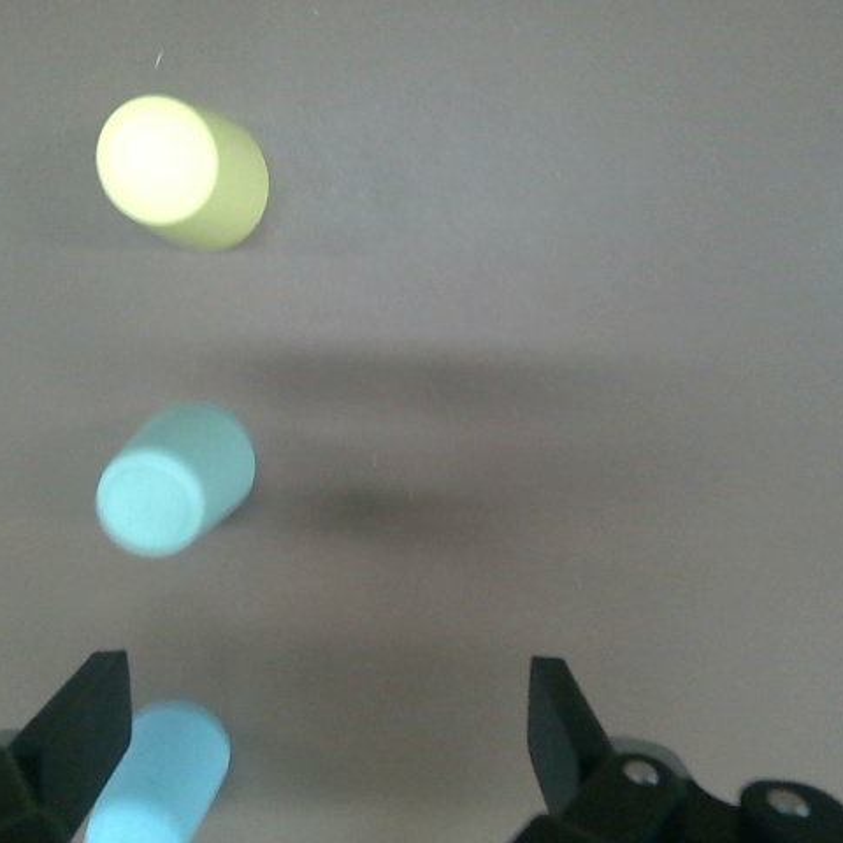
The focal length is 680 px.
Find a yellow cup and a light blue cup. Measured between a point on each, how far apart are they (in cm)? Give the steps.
Yellow cup: at (183, 171), depth ~ 30.8 cm
Light blue cup: at (183, 475), depth ~ 33.6 cm
Offset in the image plane ~ 14.0 cm
Depth offset = 33.6 - 30.8 = 2.8 cm
Distance = sqrt(offset in the image plane**2 + depth offset**2) = sqrt(14.0**2 + 2.8**2) = 14.3 cm
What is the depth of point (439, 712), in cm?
45.7
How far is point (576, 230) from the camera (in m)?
0.39
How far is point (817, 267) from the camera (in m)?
0.39
